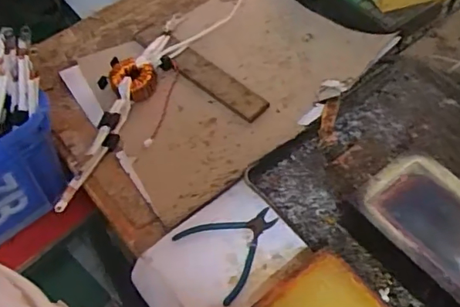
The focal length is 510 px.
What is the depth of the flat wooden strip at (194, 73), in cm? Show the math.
Endpoints: (140, 31), (261, 114)
Actual size ~ 26.3 cm
Size in pixels = sqrt((261 - 140)**2 + (114 - 31)**2) = 147 px
Depth = focal length * actual size / size in pixels = 510 * 26.3 / 147 = 91.2 cm
